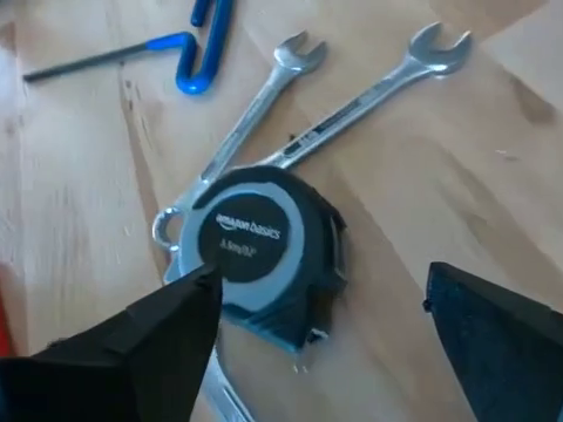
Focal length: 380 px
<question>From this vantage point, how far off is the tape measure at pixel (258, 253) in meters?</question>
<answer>0.132m.</answer>
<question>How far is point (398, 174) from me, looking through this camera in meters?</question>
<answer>0.163m.</answer>
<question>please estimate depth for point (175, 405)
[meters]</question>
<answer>0.076m.</answer>
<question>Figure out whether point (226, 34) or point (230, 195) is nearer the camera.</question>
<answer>Point (230, 195).</answer>
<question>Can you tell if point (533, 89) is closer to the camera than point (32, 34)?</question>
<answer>Yes.</answer>
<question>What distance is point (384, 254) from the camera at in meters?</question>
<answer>0.150m.</answer>
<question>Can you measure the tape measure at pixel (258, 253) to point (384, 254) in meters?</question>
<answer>0.052m.</answer>
